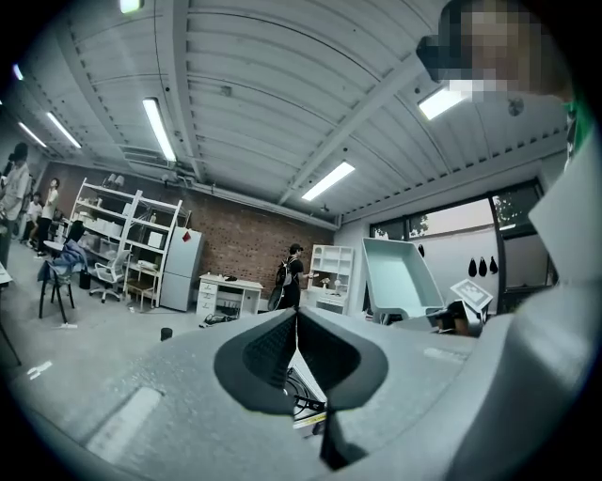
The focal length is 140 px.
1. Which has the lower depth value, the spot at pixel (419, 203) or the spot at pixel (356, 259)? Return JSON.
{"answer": "spot at pixel (419, 203)"}
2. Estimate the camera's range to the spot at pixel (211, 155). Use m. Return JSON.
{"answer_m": 2.23}
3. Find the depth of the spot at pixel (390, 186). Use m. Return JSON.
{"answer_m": 2.41}
